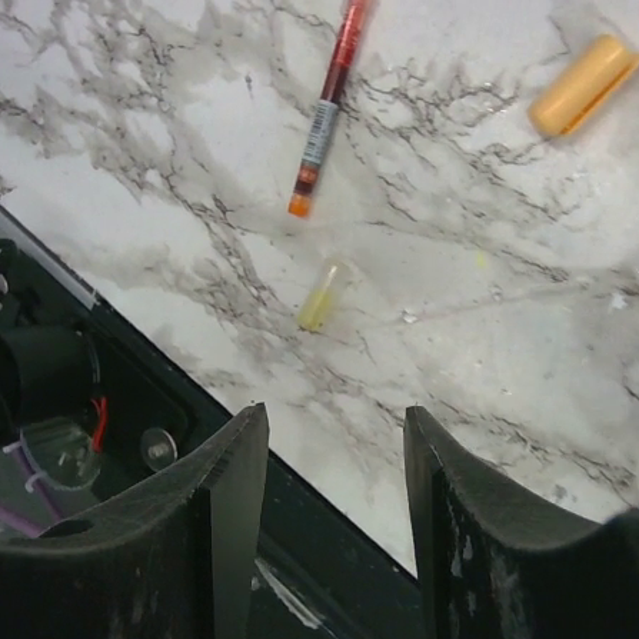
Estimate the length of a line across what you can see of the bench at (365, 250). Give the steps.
Physical span ≈ 25.7 cm
Edge pixels: (365, 35), (365, 531)
Apparent span = 531 − 35 = 496 px
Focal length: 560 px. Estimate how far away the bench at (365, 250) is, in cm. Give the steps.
Distance from the camera = focal length × physical span ÷ apparent span = 560 × 25.7 ÷ 496 = 29.0 cm
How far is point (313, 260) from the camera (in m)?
0.30
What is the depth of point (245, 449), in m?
0.12
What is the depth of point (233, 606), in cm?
11.0
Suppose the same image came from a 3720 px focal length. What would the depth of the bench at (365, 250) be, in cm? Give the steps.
Distance from the camera = focal length × physical span ÷ apparent span = 3720 × 25.7 ÷ 496 = 192.8 cm
